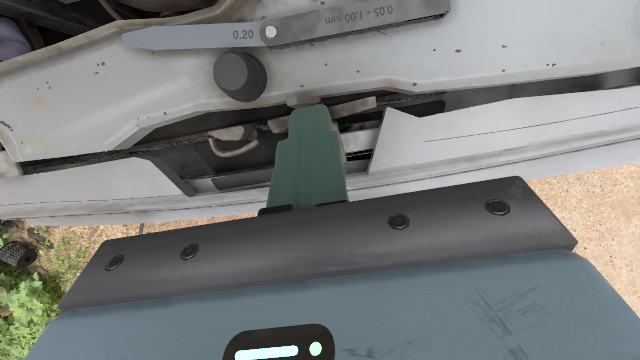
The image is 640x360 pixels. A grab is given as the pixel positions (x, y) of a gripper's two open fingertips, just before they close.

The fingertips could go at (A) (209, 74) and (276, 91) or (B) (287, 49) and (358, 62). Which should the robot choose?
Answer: A

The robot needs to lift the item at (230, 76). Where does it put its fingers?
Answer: [[233, 115], [258, 40]]

